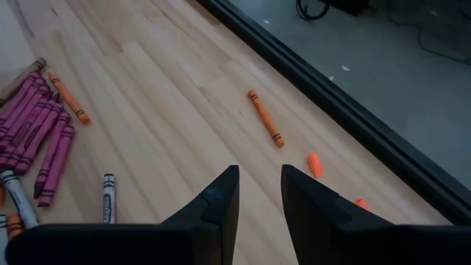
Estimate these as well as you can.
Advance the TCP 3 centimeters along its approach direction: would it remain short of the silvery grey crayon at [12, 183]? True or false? true
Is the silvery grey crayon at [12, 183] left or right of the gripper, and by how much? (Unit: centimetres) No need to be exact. left by 20
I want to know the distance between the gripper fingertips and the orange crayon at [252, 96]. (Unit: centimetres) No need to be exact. 19
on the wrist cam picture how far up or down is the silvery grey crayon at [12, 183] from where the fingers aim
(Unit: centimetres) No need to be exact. down by 6
